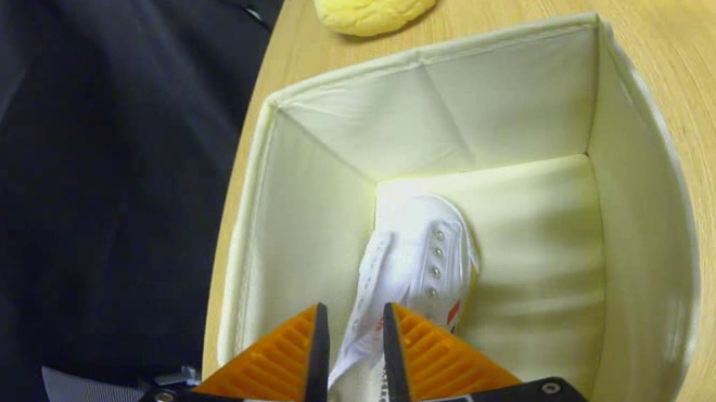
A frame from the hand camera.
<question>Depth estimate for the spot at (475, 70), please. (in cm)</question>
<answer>15.1 centimeters.</answer>
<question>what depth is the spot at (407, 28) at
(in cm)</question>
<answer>37.3 centimeters.</answer>
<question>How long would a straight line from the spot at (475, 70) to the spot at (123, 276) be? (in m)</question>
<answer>0.867 meters.</answer>
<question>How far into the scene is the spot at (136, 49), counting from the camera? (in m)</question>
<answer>0.642 meters.</answer>
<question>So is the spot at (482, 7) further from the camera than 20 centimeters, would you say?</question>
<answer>Yes.</answer>
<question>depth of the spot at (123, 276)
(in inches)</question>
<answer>27.4 inches.</answer>
